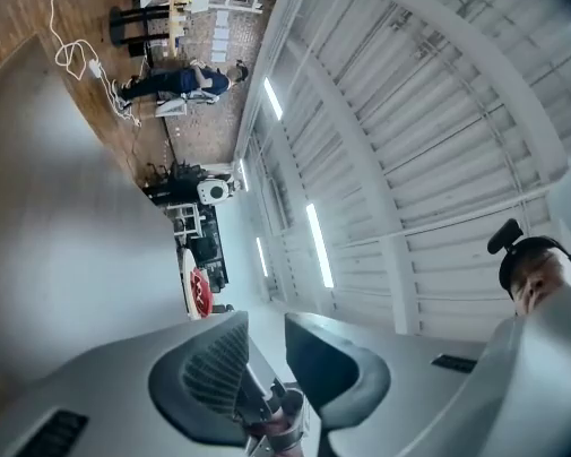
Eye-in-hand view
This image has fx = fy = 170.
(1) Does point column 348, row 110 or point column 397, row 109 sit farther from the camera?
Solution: point column 348, row 110
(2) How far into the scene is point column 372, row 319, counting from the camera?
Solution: 8.4 feet
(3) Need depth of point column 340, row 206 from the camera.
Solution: 9.6 feet
